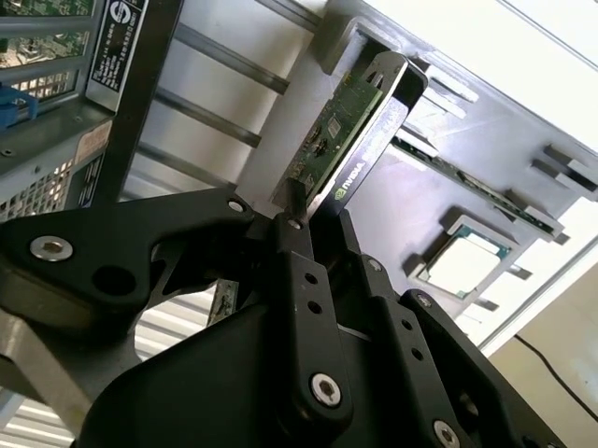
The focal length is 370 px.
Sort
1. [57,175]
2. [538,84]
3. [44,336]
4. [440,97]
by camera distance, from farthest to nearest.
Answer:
[538,84], [440,97], [57,175], [44,336]

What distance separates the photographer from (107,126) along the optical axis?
0.694ft

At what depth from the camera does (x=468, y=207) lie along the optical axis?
26.1cm

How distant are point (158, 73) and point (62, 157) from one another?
7.2 centimetres

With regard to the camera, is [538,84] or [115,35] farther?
[538,84]

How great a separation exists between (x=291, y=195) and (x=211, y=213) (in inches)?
1.91

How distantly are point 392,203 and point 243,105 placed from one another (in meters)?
0.12

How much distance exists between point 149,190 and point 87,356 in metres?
0.21

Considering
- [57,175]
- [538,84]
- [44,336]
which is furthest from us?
[538,84]

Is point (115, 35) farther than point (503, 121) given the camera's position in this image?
No

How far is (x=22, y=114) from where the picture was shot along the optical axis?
0.11 m

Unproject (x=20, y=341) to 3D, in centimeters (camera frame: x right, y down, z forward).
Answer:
(-4.7, 2.0, 6.2)

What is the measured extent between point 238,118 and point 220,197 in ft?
0.46

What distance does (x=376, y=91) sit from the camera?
129mm

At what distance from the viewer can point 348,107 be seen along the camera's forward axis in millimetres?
141

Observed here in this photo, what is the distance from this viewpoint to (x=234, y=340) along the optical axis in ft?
0.24

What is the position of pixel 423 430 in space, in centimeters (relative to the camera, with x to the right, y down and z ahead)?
(2.1, 3.5, 6.2)

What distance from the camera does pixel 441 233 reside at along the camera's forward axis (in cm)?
27.2

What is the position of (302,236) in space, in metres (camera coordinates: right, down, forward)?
(0.001, 0.004, 0.115)

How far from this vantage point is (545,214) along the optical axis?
0.26 meters

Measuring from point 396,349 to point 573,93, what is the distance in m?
0.24

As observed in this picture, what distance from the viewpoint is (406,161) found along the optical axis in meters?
0.24
